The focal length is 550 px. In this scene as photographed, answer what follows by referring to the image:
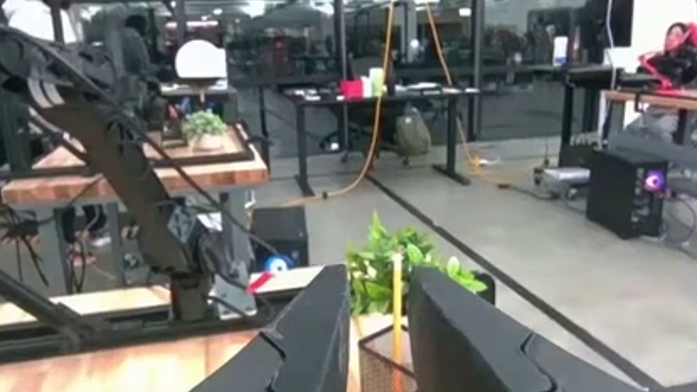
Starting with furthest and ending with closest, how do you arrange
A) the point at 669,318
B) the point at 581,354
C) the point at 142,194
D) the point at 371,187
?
the point at 371,187 → the point at 669,318 → the point at 581,354 → the point at 142,194

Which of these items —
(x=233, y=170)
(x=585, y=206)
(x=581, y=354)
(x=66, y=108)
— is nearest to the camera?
(x=66, y=108)

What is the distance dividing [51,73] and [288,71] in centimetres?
440.5

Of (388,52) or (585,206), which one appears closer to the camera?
(585,206)

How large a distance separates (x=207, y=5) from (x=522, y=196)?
3004 mm

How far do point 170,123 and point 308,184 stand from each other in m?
2.348

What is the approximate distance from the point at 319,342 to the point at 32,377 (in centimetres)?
70.6

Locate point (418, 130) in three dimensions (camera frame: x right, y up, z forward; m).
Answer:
(0.611, 0.579, 4.853)

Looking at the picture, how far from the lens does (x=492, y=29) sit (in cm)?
509.0

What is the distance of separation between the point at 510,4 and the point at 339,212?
2.702 metres

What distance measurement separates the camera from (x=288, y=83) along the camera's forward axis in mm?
4775

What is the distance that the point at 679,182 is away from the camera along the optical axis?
3.271 meters

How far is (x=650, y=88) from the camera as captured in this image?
134.02 inches

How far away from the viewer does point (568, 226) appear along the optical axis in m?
3.581

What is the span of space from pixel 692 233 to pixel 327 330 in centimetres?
378.9

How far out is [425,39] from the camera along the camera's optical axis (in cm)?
494.9

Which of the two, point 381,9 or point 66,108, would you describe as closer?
point 66,108

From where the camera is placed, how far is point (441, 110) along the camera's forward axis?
5.007 meters

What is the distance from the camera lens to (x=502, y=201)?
4.140 meters

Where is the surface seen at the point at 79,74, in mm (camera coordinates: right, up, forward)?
(-235, 106, 471)

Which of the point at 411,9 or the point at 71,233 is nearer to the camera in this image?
the point at 71,233

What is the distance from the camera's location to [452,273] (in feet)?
2.068

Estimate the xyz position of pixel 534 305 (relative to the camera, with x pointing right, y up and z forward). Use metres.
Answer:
(0.867, -0.511, 2.572)
